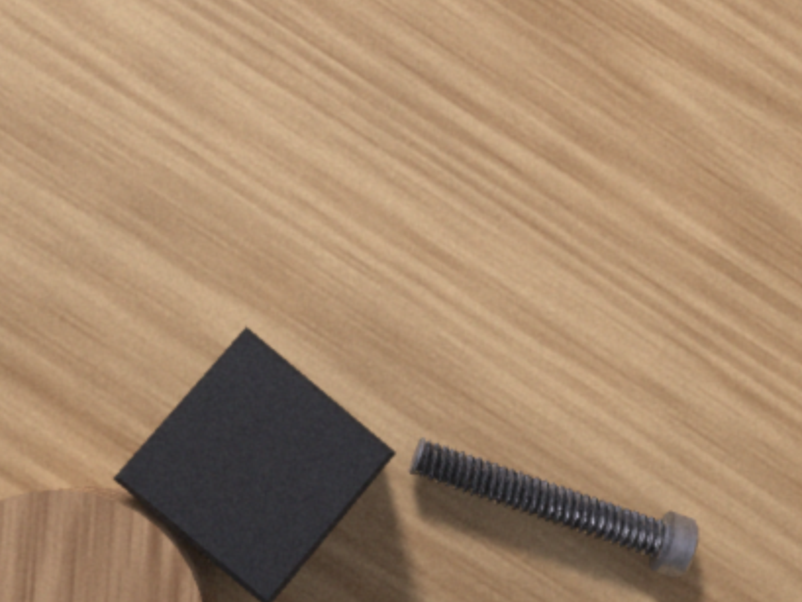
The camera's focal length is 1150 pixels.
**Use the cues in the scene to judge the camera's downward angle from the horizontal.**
80 deg

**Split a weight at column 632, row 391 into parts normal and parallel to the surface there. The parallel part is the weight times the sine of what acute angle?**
0 deg

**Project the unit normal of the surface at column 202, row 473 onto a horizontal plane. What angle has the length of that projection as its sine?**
0 deg

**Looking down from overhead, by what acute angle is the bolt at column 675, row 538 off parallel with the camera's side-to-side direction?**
19 deg

